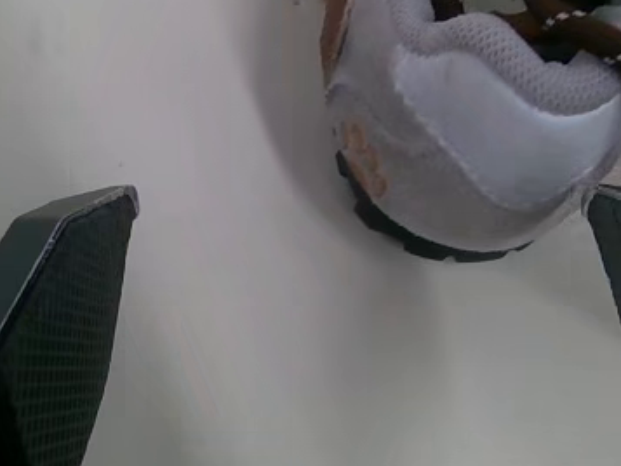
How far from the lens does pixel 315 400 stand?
13.2 centimetres

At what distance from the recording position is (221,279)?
0.443 feet

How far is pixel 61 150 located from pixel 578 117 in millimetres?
97

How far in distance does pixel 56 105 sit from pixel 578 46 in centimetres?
10.1

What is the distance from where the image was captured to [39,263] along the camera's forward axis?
7.1 cm

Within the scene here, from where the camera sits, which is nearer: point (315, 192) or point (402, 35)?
point (402, 35)

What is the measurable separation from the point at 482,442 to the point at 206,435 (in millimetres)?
52

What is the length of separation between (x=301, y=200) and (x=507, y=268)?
0.044 m

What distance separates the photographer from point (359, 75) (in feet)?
0.371

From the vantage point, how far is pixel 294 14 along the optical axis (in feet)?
0.497

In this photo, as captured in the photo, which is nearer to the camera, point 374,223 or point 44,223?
point 44,223

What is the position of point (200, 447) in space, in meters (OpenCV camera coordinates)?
(-0.020, 0.038, 0.126)

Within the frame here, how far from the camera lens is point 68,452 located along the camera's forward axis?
77mm

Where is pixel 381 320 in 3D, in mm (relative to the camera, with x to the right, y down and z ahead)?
(14, 17, 137)

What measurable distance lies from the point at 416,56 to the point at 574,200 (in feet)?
0.125

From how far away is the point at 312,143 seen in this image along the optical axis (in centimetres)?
14.5

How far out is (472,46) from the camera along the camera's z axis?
9.8cm

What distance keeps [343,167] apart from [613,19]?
5.8cm

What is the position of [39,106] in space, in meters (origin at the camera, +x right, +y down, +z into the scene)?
(-0.057, -0.026, 0.138)

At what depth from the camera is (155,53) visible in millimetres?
145

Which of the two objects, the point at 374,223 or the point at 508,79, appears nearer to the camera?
the point at 508,79
